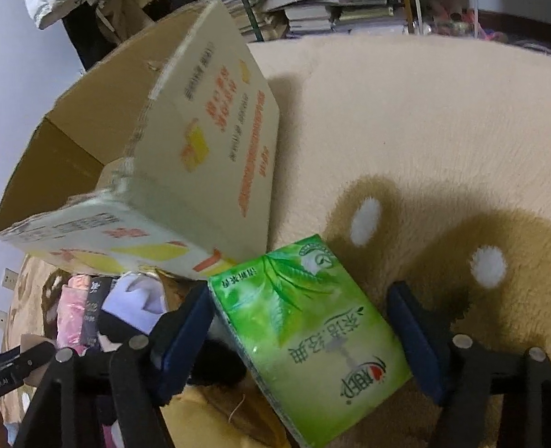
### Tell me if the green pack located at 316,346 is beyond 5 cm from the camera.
yes

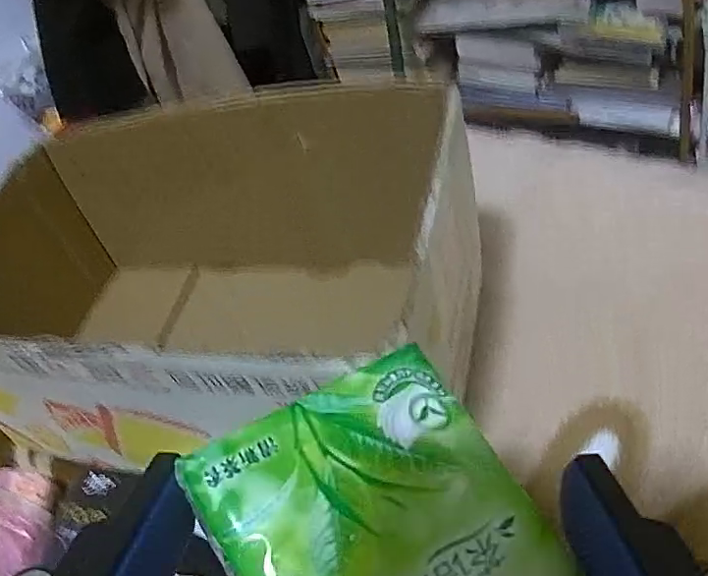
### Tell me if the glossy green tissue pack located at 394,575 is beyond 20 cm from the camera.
no

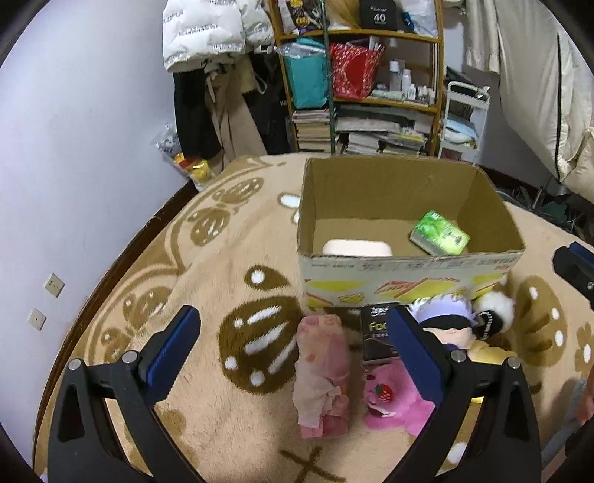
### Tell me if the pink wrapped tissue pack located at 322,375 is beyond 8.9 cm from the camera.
yes

